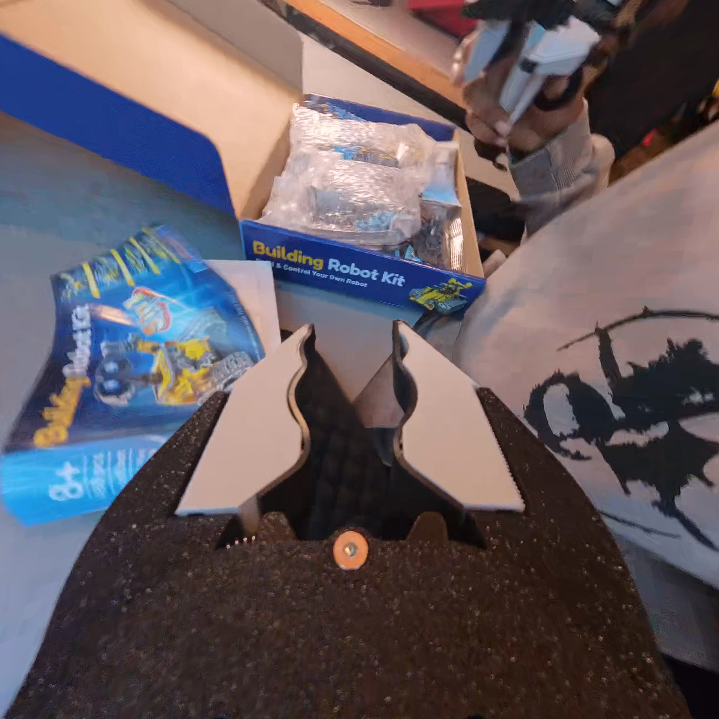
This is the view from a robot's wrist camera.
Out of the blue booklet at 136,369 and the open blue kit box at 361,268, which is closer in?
The blue booklet.
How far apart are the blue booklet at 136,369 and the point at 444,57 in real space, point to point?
977 millimetres.
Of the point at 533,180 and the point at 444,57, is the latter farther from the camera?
Yes.
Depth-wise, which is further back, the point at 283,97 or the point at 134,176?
The point at 283,97.
